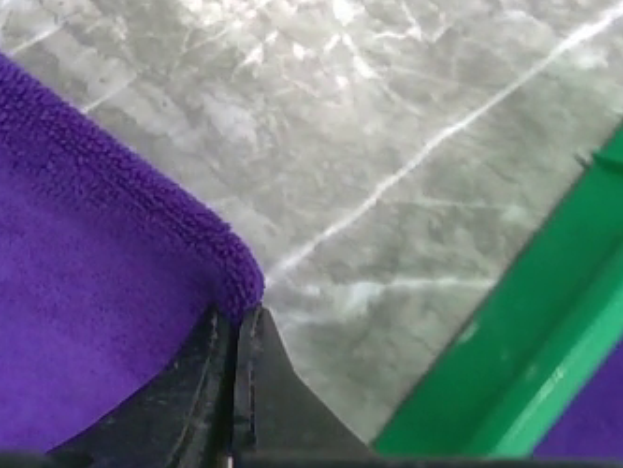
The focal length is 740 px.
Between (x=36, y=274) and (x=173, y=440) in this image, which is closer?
(x=173, y=440)

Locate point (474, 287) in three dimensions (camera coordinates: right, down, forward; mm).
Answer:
(60, 20, 277)

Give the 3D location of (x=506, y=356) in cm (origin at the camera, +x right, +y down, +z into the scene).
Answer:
(6.5, 4.1, 25.2)

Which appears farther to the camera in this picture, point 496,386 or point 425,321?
point 425,321

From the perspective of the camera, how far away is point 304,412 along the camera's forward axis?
9.1 cm

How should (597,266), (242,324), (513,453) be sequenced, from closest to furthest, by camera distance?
(242,324), (513,453), (597,266)

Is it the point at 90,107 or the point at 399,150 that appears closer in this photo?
the point at 90,107

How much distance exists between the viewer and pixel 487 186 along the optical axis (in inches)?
10.49

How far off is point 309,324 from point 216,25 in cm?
10.4

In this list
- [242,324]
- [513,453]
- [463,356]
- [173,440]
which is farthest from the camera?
[463,356]

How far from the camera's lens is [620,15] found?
0.268m

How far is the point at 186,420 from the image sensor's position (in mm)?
88

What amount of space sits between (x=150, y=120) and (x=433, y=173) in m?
0.099

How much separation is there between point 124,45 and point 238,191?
0.056 m

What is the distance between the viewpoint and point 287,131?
0.231 meters

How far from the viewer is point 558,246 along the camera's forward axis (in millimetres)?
266

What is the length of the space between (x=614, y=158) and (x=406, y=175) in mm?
74

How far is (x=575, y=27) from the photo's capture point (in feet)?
0.859

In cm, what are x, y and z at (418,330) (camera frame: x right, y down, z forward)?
(3.9, 3.5, 27.3)

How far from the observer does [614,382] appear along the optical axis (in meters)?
0.272

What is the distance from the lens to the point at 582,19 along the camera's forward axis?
0.262 m

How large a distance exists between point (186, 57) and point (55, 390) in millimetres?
103
